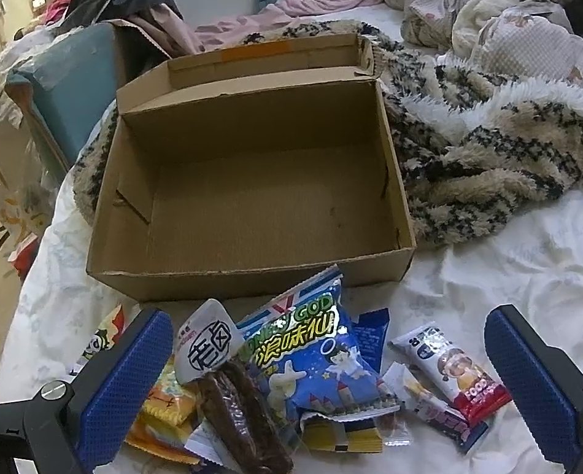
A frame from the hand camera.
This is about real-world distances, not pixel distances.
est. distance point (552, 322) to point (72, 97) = 86 cm
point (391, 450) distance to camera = 24 cm
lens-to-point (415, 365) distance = 29 cm
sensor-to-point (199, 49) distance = 104 cm
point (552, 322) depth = 27 cm
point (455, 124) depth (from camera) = 39 cm
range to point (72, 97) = 65 cm
